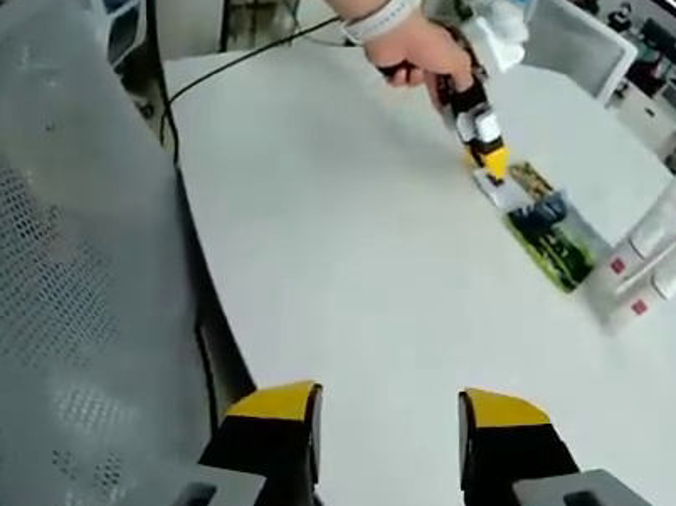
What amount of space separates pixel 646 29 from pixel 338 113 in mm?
5528

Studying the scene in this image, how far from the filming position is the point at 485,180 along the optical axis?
39.6cm

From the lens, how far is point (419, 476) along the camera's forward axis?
0.653ft

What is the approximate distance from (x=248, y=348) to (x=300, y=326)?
41 millimetres

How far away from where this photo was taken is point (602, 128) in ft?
2.190

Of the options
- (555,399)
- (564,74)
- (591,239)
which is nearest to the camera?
(555,399)

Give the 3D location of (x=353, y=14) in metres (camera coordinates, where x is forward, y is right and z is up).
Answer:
(0.235, 0.007, 0.188)

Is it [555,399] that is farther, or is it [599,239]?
[599,239]

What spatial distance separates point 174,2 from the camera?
48.94 inches

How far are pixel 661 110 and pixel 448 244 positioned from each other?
92.54 inches

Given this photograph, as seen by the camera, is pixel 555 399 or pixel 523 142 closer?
pixel 555 399

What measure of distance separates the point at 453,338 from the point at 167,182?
0.277 metres

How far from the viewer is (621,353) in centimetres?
28.2

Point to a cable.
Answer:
[256,52]

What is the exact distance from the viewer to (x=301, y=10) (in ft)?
5.350

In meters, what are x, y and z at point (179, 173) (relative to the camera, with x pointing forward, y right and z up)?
(0.318, -0.157, 0.074)

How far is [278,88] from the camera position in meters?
0.422

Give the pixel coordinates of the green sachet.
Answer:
(550, 246)

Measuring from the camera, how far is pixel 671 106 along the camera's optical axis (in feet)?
5.755
